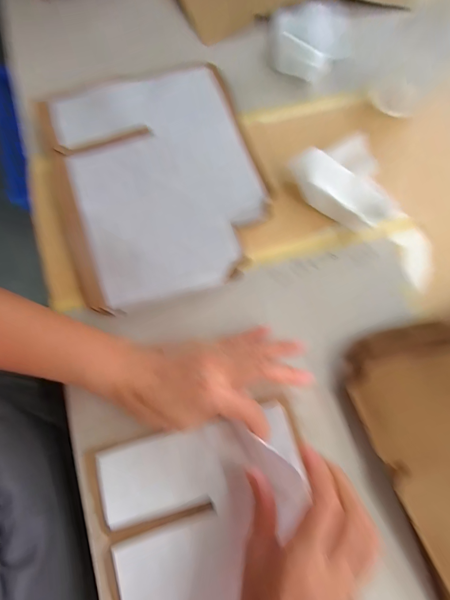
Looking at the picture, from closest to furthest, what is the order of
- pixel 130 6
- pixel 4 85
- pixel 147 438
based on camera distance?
pixel 147 438 < pixel 130 6 < pixel 4 85

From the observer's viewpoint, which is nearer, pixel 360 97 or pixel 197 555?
pixel 197 555

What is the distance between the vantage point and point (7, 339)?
0.236 metres

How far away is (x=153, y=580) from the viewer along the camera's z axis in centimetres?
24.7

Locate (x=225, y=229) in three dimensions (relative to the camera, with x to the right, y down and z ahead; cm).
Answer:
(0.0, -7.1, 29.8)

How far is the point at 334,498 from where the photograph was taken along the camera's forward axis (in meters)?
0.205

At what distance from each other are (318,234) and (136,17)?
0.425 meters

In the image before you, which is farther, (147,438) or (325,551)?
(147,438)

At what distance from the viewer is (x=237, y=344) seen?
0.268m

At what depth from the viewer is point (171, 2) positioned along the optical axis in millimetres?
433

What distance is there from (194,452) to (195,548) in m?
0.075

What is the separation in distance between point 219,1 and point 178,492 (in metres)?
0.709

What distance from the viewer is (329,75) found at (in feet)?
1.126

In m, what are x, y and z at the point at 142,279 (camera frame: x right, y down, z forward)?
(-0.079, -0.020, 0.280)

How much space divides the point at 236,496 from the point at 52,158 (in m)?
0.373

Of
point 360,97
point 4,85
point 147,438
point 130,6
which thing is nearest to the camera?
point 147,438

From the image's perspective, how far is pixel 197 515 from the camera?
261 mm

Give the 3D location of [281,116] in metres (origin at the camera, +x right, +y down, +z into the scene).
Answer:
(0.067, -0.215, 0.345)

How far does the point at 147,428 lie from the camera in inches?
10.79

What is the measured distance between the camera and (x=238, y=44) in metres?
0.359

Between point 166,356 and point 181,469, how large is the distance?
109mm

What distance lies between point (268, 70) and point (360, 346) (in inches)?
13.13
